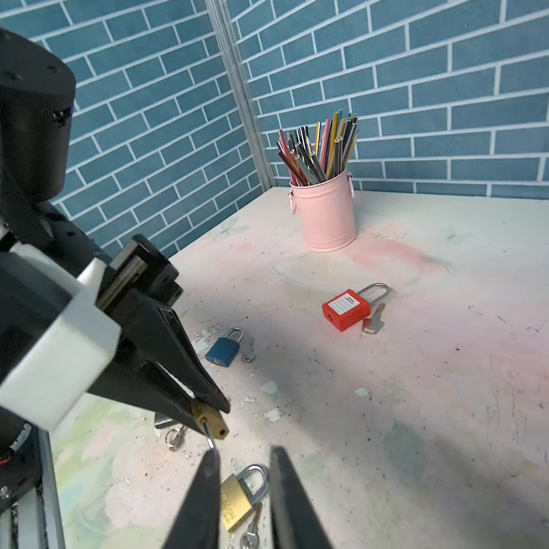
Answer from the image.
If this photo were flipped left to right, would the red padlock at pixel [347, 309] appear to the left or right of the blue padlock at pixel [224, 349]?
Left
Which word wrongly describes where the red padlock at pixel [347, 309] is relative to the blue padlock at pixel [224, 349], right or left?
Left
